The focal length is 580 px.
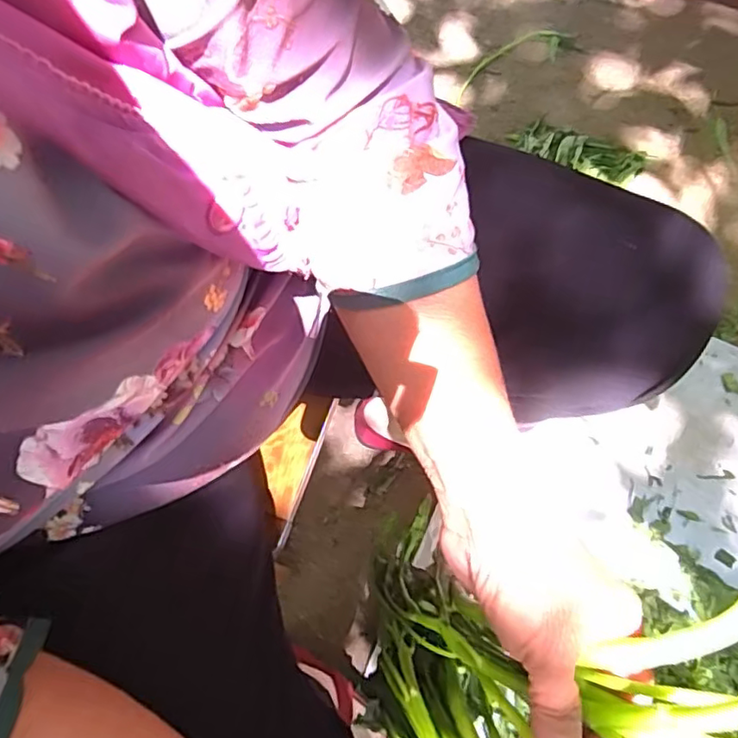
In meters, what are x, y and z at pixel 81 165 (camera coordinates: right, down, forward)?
(-0.072, -0.051, 0.141)

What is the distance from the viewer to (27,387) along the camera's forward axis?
0.532ft

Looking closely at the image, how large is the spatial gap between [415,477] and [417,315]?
537mm

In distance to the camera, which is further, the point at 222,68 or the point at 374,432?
the point at 374,432

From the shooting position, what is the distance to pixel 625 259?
36.6 cm

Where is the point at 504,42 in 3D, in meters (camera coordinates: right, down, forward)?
(0.240, -0.581, 0.978)

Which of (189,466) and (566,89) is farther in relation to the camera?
(566,89)

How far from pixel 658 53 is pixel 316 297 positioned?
0.941m

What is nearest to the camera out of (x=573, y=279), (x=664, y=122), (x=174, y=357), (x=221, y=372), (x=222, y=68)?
(x=222, y=68)

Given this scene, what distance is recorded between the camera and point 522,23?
978 mm

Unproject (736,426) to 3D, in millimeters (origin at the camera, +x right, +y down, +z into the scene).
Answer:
(481, 71, 756)

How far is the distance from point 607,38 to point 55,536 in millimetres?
1099

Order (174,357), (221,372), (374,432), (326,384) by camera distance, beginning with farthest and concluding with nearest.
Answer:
(374,432)
(326,384)
(221,372)
(174,357)

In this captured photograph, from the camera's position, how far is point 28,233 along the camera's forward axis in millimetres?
134

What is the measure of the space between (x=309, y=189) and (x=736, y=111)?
3.215ft

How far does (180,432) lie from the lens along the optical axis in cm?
27.6

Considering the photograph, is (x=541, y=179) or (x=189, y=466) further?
(x=541, y=179)

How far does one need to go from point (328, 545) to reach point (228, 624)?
0.400m

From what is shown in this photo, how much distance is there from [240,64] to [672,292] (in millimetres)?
304

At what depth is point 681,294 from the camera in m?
0.366

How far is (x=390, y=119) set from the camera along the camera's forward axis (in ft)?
0.768

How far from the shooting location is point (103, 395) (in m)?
0.189

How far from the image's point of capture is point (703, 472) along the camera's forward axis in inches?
29.20
